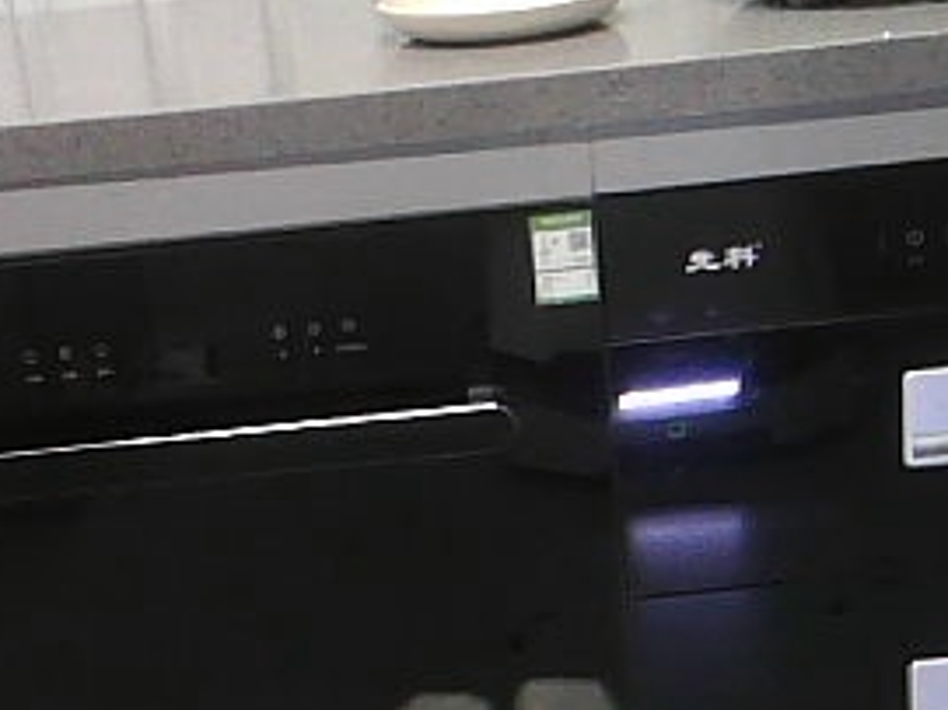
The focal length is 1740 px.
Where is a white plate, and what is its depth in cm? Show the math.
Position in the image: (432, 15)
Edges: (379, 6), (613, 6)
Span in pixels = 613 - 379 = 234 px
True span ~ 18.6 cm
Depth = focal length * true span / span in pixels = 1740 * 18.6 / 234 = 138.3 cm
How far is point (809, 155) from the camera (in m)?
1.19
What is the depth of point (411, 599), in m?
1.29
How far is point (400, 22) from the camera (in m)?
1.30
